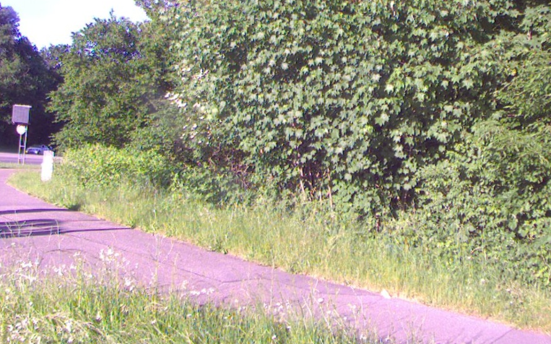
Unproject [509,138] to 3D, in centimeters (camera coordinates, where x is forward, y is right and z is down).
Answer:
(799, 311, -42)

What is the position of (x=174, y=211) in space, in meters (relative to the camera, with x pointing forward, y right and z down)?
(12.49, -2.04, 0.78)

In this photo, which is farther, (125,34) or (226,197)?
(125,34)

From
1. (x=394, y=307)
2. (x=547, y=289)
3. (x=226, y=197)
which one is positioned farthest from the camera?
(x=226, y=197)

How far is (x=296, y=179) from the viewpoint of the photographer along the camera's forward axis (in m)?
12.6

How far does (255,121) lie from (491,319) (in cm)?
796

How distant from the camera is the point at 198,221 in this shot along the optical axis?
1138 centimetres

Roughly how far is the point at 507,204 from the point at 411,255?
1.54m

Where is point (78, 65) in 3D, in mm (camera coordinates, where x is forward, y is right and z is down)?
(29703, -9313, -4874)

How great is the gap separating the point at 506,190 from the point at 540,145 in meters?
0.89

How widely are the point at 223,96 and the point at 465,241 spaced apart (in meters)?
6.01

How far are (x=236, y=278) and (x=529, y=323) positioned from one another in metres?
3.51

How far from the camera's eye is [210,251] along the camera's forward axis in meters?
9.53

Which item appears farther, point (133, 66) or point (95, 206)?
point (133, 66)

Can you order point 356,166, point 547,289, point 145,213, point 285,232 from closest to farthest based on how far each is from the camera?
1. point 547,289
2. point 285,232
3. point 356,166
4. point 145,213

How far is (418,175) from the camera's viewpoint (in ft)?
36.1

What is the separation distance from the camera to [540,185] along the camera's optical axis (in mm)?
8598

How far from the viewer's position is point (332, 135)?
10.1 meters

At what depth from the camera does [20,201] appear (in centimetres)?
1486

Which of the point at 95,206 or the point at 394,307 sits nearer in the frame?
the point at 394,307

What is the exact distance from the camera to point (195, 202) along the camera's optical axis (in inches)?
507

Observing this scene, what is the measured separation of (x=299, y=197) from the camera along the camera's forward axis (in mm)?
13140

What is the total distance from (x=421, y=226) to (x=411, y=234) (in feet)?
2.45
